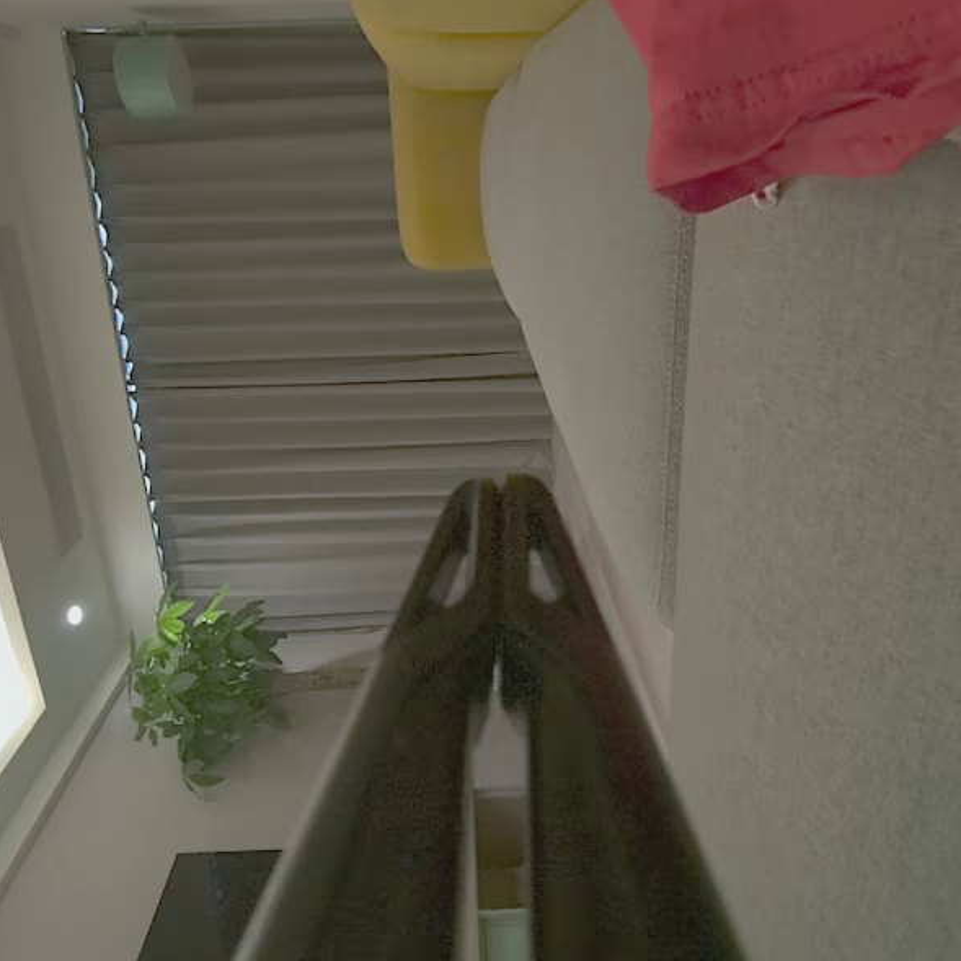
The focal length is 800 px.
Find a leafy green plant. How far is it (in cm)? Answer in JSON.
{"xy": [204, 664], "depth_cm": 331.6}
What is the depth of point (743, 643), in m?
0.298
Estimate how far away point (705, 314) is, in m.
0.354
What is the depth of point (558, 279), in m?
0.859
